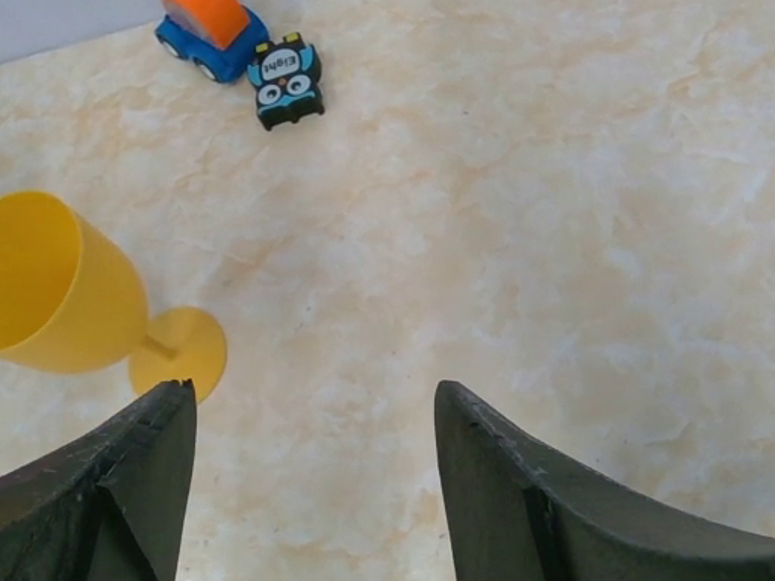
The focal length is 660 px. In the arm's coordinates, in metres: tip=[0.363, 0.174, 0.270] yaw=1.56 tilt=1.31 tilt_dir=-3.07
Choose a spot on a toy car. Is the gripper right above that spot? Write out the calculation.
Toy car: pixel (212, 32)
Going straight down, the gripper lands at: (450, 517)
Offset right in the image: about -0.137 m
Offset up in the image: about 0.337 m
Image right, in the arm's axes = (cos(yaw), sin(yaw)) = (cos(1.56), sin(1.56)) = (0.011, 1.000)
Image up, in the arm's axes = (-sin(yaw), cos(yaw)) = (-1.000, 0.011)
Move = offset right * image right + offset up * image up = -0.137 * (0.011, 1.000) + 0.337 * (-1.000, 0.011) = (-0.339, -0.133) m
Target = tip + move = (0.363, 0.174) + (-0.339, -0.133) = (0.024, 0.041) m
Length of the move = sqrt((-0.339)^2 + (-0.133)^2) = 0.364 m
Lined up (within 0.02 m)? 0.364 >= 0.02, so no
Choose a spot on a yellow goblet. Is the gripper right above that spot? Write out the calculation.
Yellow goblet: pixel (40, 289)
Going straight down, the gripper lands at: (450, 517)
Offset right in the image: about -0.196 m
Offset up in the image: about 0.112 m
Image right, in the arm's axes = (cos(yaw), sin(yaw)) = (cos(1.56), sin(1.56)) = (0.011, 1.000)
Image up, in the arm's axes = (-sin(yaw), cos(yaw)) = (-1.000, 0.011)
Move = offset right * image right + offset up * image up = -0.196 * (0.011, 1.000) + 0.112 * (-1.000, 0.011) = (-0.114, -0.195) m
Target = tip + move = (0.363, 0.174) + (-0.114, -0.195) = (0.249, -0.021) m
Length of the move = sqrt((-0.114)^2 + (-0.195)^2) = 0.226 m
Lined up (within 0.02 m)? 0.226 >= 0.02, so no
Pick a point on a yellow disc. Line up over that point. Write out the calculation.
Yellow disc: pixel (182, 353)
Going straight down, the gripper lands at: (450, 517)
Offset right in the image: about -0.171 m
Offset up in the image: about 0.112 m
Image right, in the arm's axes = (cos(yaw), sin(yaw)) = (cos(1.56), sin(1.56)) = (0.011, 1.000)
Image up, in the arm's axes = (-sin(yaw), cos(yaw)) = (-1.000, 0.011)
Move = offset right * image right + offset up * image up = -0.171 * (0.011, 1.000) + 0.112 * (-1.000, 0.011) = (-0.114, -0.170) m
Target = tip + move = (0.363, 0.174) + (-0.114, -0.170) = (0.249, 0.004) m
Length of the move = sqrt((-0.114)^2 + (-0.170)^2) = 0.205 m
Lined up already (within 0.02 m)? 0.205 >= 0.02, so no
